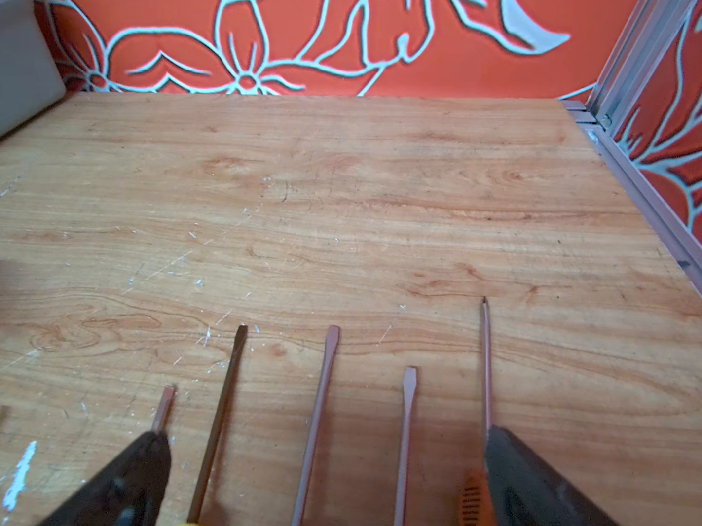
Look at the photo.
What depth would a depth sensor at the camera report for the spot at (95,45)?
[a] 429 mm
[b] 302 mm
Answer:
a
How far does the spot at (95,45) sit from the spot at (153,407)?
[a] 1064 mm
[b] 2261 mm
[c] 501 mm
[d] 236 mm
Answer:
c
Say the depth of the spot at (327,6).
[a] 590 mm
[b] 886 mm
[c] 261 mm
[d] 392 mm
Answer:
d
